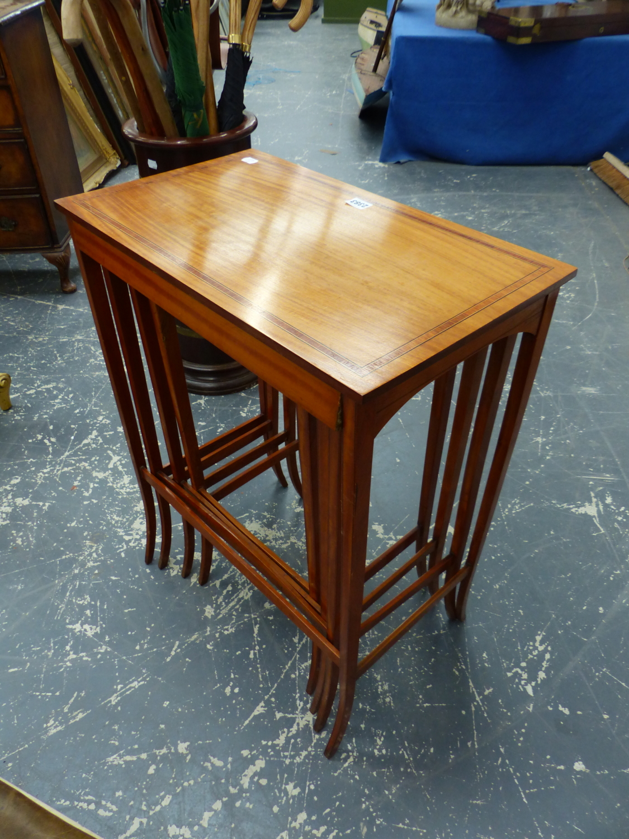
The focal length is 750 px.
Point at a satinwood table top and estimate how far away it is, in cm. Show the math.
Location: (318, 263)
Edges: (62, 199), (561, 283)
Size in the image = sqrt((561 - 62)**2 + (283 - 199)**2) = 506 px
Physical size ~ 61.0 cm
Depth = focal length * physical size / size in the image = 750 * 61.0 / 506 = 90.4 cm
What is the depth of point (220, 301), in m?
0.837
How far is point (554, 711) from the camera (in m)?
1.181
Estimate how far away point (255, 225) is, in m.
0.998
